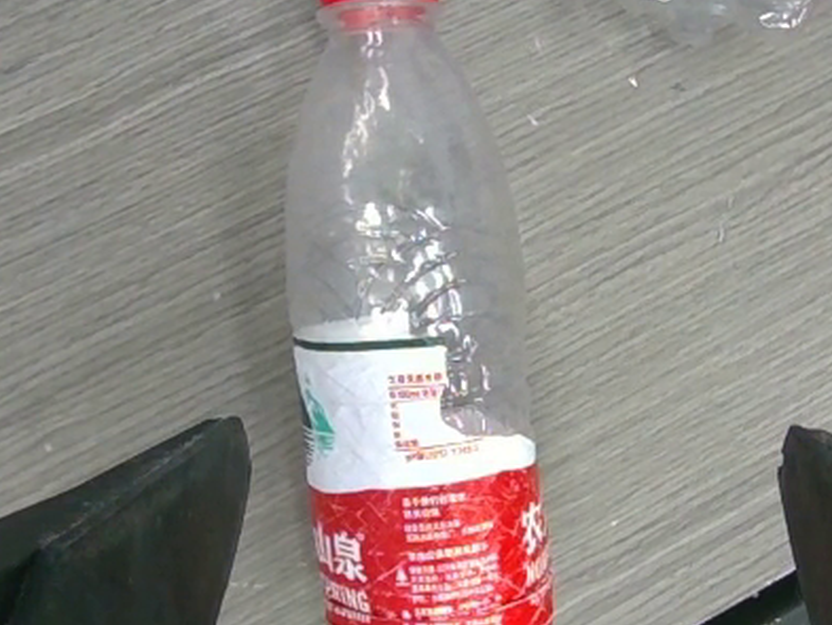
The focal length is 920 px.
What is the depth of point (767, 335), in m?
0.305
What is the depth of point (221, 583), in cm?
13.8
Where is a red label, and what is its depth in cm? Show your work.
Pixel: (430, 551)
Opposite edges: (324, 587), (547, 562)
Size in pixels = √((547 - 324)² + (587 - 562)²) = 224 px
Real size ≈ 5.9 cm
Distance = focal length · real size / size in pixels = 920 · 5.9 / 224 = 24.2 cm
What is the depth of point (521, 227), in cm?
28.4
